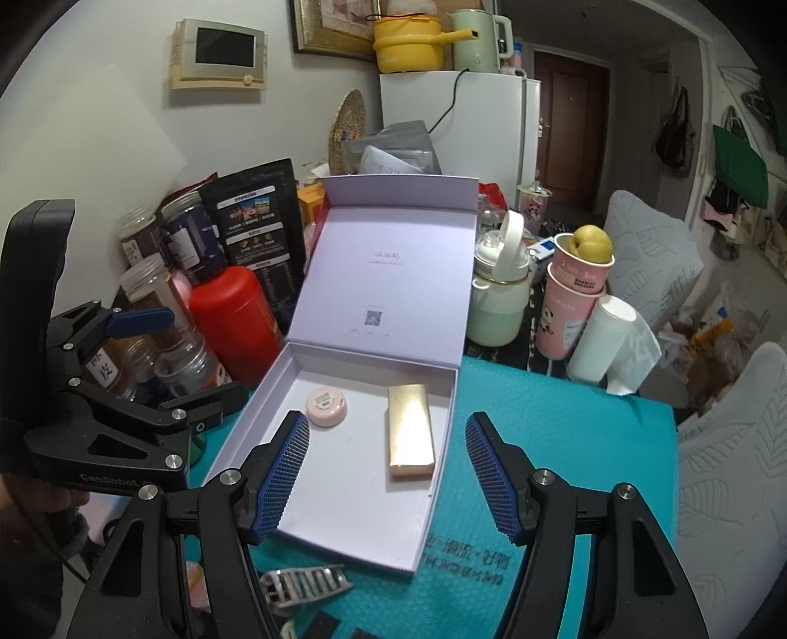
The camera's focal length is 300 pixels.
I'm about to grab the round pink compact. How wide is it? 50 millimeters.
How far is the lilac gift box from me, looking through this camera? 367 millimeters.
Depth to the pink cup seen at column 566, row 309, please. 343 millimeters.
